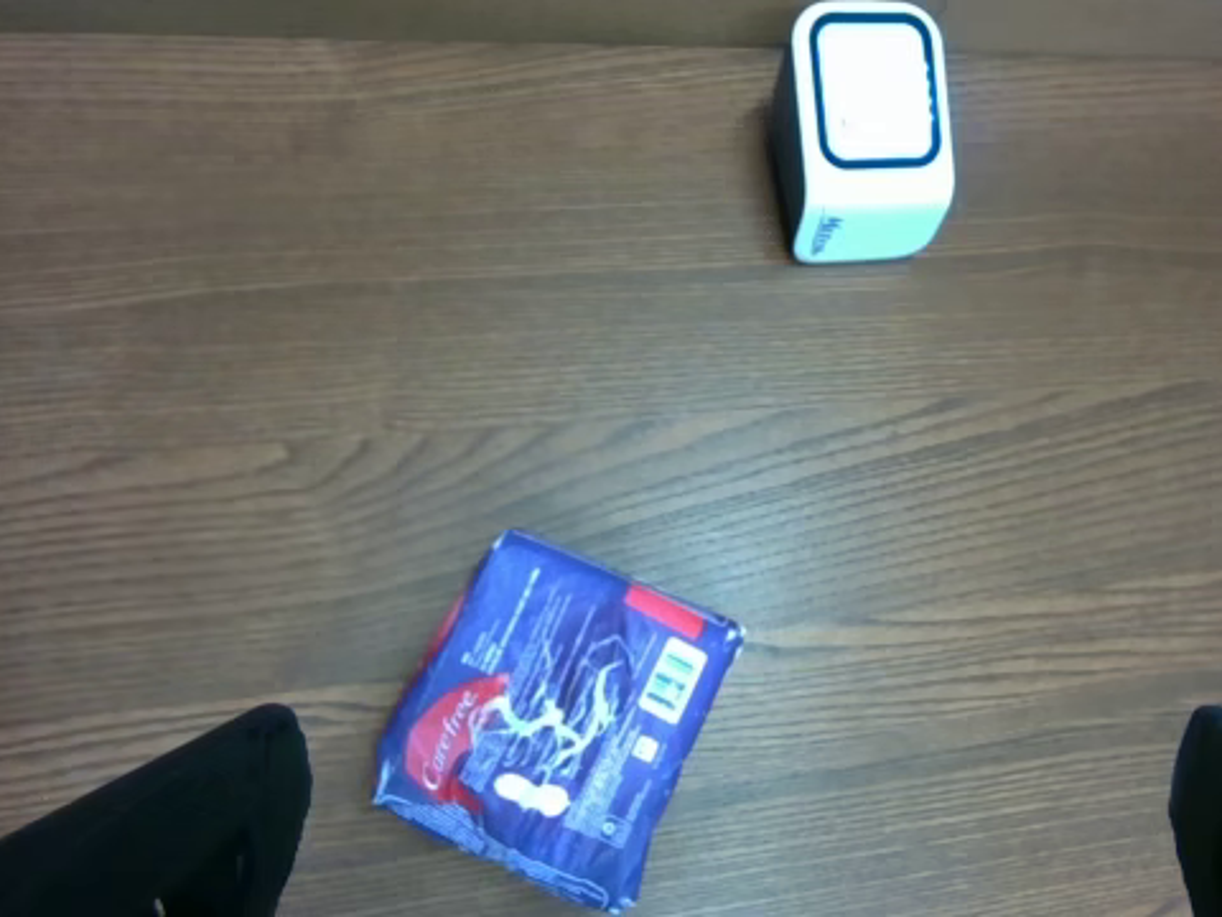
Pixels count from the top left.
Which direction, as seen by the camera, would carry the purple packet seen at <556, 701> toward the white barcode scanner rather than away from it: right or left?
Right.

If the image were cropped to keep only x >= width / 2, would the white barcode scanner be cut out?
No.

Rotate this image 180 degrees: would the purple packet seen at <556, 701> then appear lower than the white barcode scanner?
No.

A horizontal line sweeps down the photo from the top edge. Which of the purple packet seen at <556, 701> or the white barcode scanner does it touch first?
The white barcode scanner.

